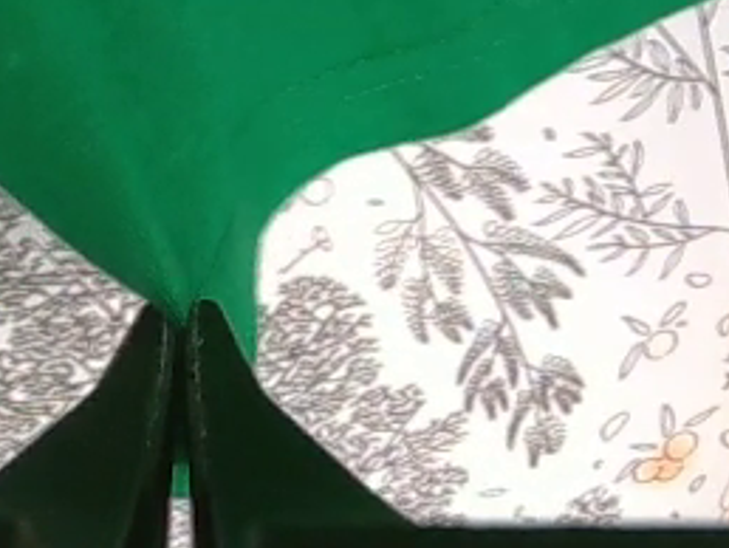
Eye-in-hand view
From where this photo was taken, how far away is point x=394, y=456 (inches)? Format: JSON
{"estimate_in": 10.0}

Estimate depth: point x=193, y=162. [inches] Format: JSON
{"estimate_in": 7.1}

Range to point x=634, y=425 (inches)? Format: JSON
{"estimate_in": 10.9}

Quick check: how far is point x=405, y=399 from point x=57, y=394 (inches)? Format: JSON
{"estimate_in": 3.0}

